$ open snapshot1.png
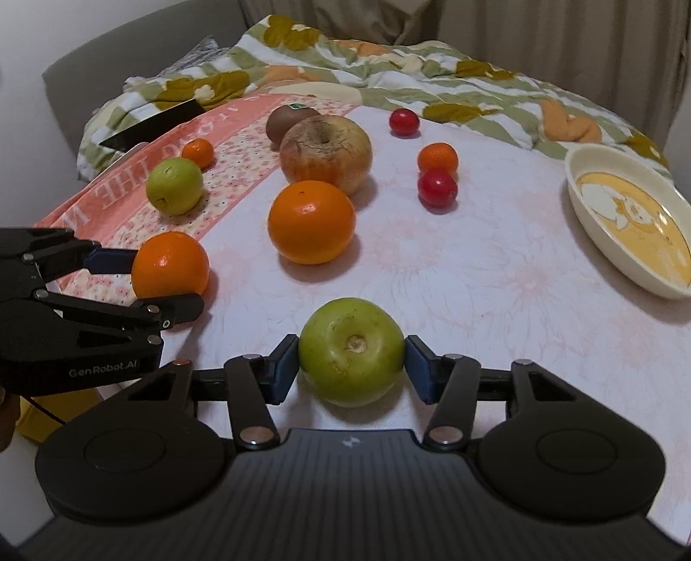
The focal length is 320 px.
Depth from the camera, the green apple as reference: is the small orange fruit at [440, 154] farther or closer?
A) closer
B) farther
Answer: B) farther
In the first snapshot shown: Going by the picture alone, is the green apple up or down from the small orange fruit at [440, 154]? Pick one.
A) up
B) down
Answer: B) down
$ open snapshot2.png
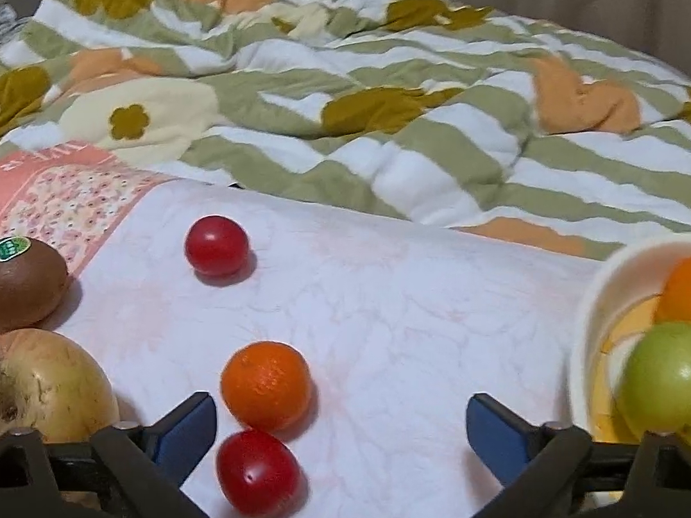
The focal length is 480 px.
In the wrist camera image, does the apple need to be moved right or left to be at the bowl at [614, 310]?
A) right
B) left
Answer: A) right
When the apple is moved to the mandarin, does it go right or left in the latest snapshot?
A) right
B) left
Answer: A) right
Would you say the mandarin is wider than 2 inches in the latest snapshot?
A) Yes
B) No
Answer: B) No
